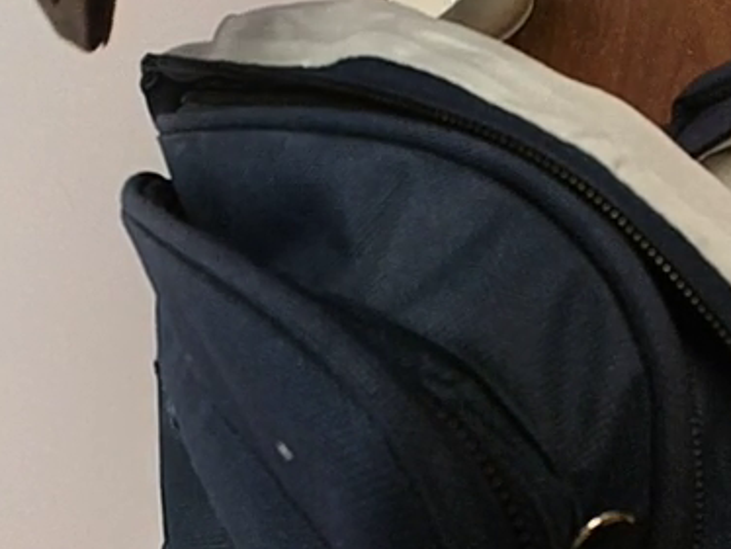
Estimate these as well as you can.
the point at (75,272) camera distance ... 54.9 cm
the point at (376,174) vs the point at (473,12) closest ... The point at (376,174)
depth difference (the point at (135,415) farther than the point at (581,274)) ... 46.1 cm
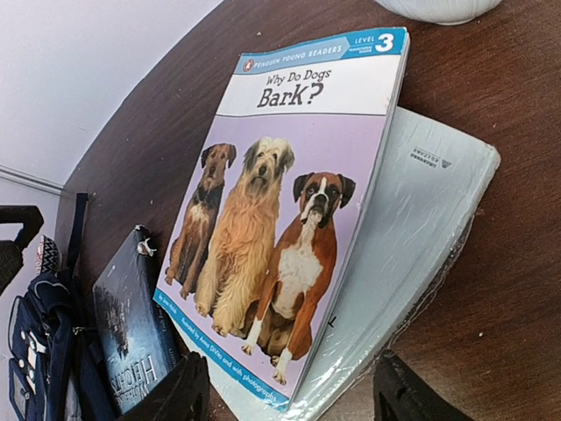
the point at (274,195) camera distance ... 17.3 cm
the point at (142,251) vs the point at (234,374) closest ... The point at (234,374)
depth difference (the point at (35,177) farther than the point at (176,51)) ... 26.8 cm
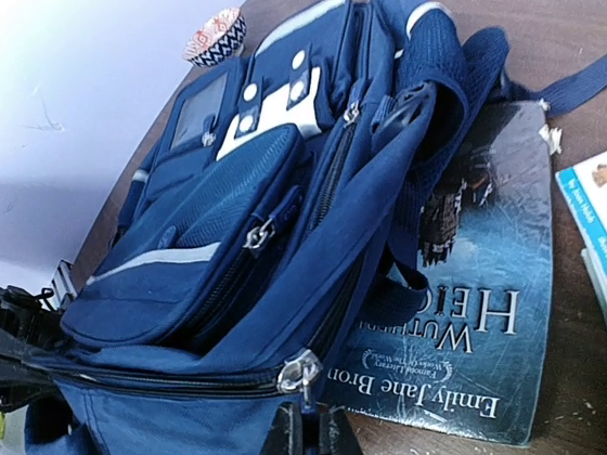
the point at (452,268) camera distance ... 20.3 cm
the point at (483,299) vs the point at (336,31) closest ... The point at (483,299)
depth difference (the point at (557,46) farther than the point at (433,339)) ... 4.4 cm
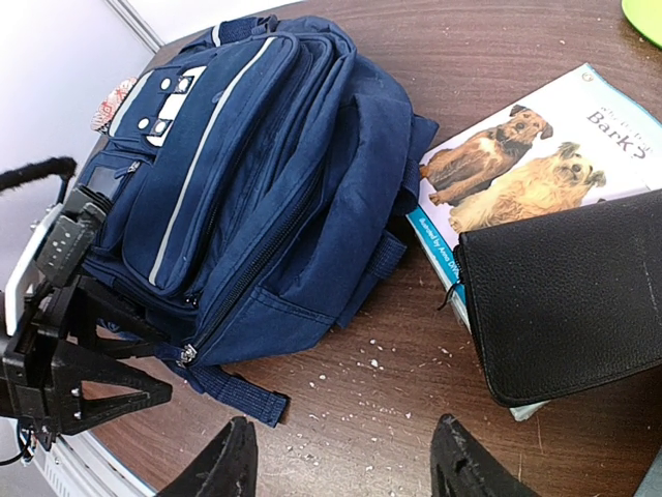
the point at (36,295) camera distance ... 16.3 cm
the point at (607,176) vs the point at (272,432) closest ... The point at (607,176)
